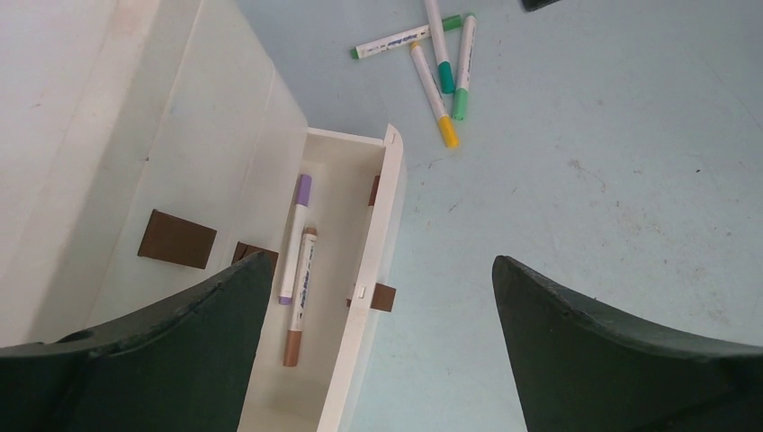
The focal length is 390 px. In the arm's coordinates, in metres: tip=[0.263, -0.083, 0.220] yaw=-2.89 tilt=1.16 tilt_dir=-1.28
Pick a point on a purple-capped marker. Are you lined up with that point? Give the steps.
Purple-capped marker: pixel (295, 238)
Spot straight below the gripper: (407, 299)
Gap right in the image ≈ -0.101 m
Gap up in the image ≈ 0.055 m
Image right, in the arm's axes = (cos(yaw), sin(yaw)) = (cos(-2.89), sin(-2.89)) = (-0.969, -0.249)
Image up, in the arm's axes = (-sin(yaw), cos(yaw)) = (0.249, -0.969)
Move = gap right × image right + gap up × image up = -0.101 × (-0.969, -0.249) + 0.055 × (0.249, -0.969) = (0.112, -0.028) m
Target = tip + move = (0.263, -0.083) + (0.112, -0.028) = (0.375, -0.111) m
Length of the move = √(0.112² + (-0.028)²) = 0.115 m
Lined up (within 0.02 m)? 0.115 ≥ 0.02, so no
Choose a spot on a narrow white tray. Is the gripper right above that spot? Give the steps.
Narrow white tray: pixel (387, 207)
Spot straight below the gripper: (407, 299)
Gap right in the image ≈ -0.009 m
Gap up in the image ≈ 0.064 m
Image right, in the arm's axes = (cos(yaw), sin(yaw)) = (cos(-2.89), sin(-2.89)) = (-0.969, -0.249)
Image up, in the arm's axes = (-sin(yaw), cos(yaw)) = (0.249, -0.969)
Move = gap right × image right + gap up × image up = -0.009 × (-0.969, -0.249) + 0.064 × (0.249, -0.969) = (0.025, -0.060) m
Target = tip + move = (0.263, -0.083) + (0.025, -0.060) = (0.288, -0.143) m
Length of the move = √(0.025² + (-0.060)²) = 0.065 m
Lined up (within 0.02 m)? 0.065 ≥ 0.02, so no
